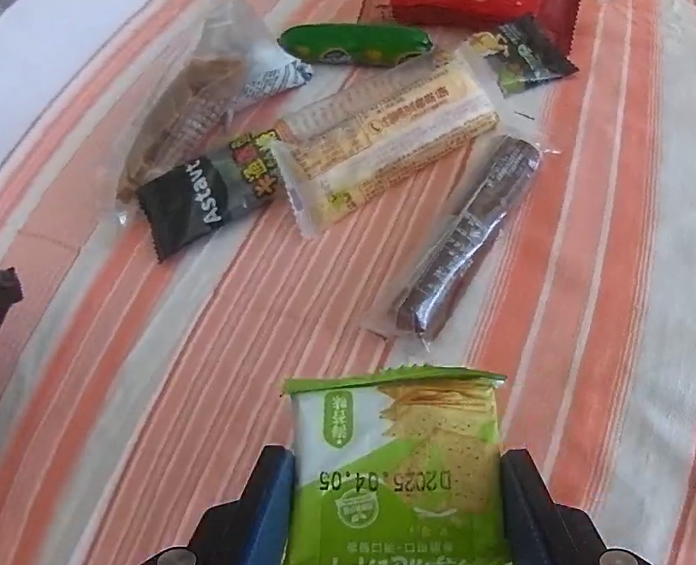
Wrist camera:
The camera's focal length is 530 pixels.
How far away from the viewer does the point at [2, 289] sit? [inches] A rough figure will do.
I'd estimate 8 inches.

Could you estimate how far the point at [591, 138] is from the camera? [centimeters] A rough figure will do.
The depth is 21 centimeters.

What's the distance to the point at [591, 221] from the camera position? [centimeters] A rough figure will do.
Maybe 19 centimeters.

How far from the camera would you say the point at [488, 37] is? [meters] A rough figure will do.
Its depth is about 0.24 meters.

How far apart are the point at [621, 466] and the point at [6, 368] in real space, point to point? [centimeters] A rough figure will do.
Around 29 centimeters.

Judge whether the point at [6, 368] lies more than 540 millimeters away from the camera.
No.

